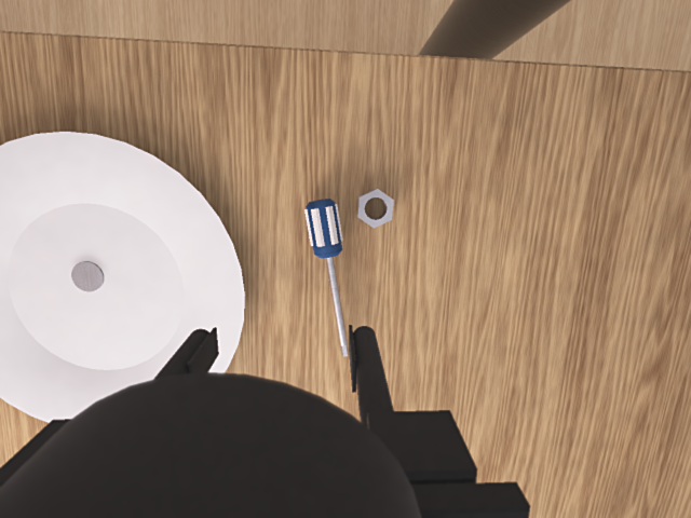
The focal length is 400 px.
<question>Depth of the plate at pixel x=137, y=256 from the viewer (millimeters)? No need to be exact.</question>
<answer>About 314 mm from the camera.</answer>
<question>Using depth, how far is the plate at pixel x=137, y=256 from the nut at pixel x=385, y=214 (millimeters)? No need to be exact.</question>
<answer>It's about 197 mm.</answer>
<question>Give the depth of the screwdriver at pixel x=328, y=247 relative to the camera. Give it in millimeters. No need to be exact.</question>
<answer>I'd say 295 mm.</answer>
